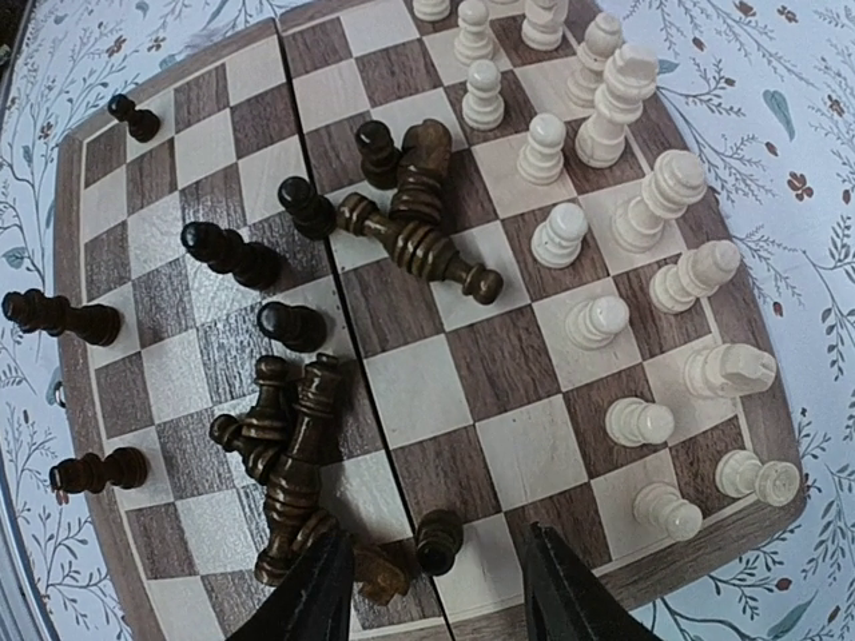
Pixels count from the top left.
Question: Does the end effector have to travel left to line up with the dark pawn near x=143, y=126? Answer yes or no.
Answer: Yes.

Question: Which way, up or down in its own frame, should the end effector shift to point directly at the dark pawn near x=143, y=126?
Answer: It's up in the gripper's frame.

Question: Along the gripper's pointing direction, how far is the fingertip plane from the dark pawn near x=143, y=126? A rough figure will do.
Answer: Around 5in to go.

